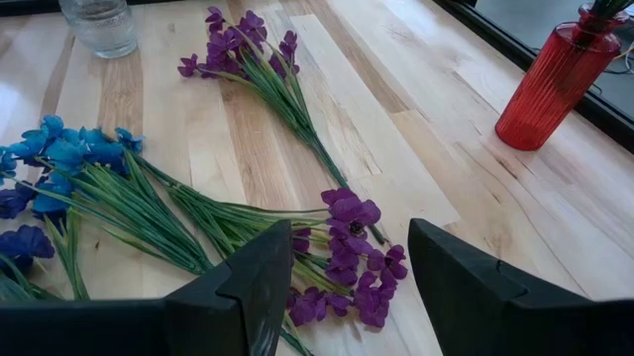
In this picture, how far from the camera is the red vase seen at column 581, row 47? 26.1 cm.
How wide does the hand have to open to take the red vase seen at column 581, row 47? 5.1 cm.
